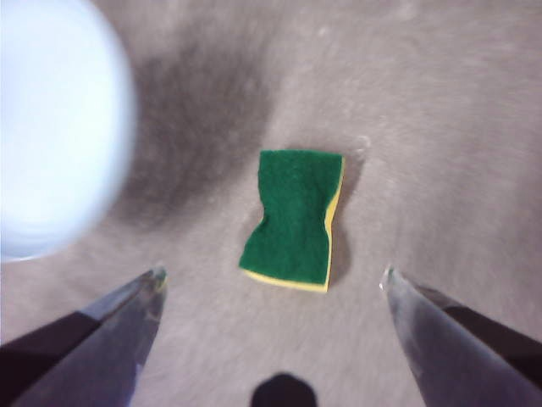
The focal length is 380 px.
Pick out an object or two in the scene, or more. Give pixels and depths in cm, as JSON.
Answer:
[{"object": "cloth", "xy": [294, 219], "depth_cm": 28.2}]

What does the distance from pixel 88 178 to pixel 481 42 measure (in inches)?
12.80

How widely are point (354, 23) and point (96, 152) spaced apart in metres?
0.252

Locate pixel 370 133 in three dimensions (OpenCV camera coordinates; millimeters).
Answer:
(77, -58, 319)

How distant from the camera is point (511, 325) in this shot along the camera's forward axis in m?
0.253

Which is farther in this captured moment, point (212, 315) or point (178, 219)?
point (178, 219)

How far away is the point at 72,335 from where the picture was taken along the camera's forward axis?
3.31 inches

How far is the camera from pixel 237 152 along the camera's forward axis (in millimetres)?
351

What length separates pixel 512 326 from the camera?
0.253 metres

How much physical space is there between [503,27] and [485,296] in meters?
0.216

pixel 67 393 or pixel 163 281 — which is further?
pixel 163 281

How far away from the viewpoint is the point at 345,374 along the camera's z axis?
27.5 cm

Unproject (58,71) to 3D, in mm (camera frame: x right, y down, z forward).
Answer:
(-158, -95, 278)

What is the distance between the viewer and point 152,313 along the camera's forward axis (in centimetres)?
11.7

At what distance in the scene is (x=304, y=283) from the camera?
270 mm

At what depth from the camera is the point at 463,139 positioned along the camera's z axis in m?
0.295

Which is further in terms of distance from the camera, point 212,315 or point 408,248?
point 212,315

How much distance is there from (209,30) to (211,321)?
0.962 ft
